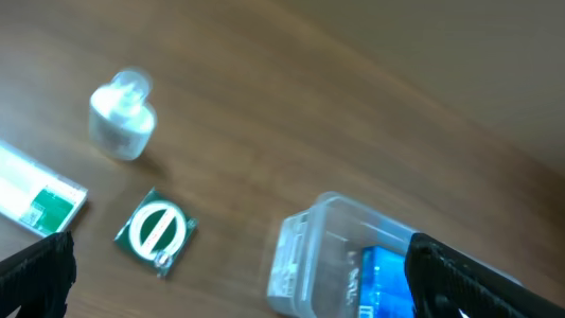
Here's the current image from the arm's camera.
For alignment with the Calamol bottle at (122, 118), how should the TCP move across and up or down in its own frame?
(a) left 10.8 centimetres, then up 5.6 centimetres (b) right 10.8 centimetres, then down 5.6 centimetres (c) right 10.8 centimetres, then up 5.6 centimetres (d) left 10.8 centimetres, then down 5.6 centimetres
d

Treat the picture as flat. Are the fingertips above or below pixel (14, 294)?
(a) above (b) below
a

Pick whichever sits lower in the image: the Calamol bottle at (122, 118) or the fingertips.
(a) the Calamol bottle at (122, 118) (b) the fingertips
b

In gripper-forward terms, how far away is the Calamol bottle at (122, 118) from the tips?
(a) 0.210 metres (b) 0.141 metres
a

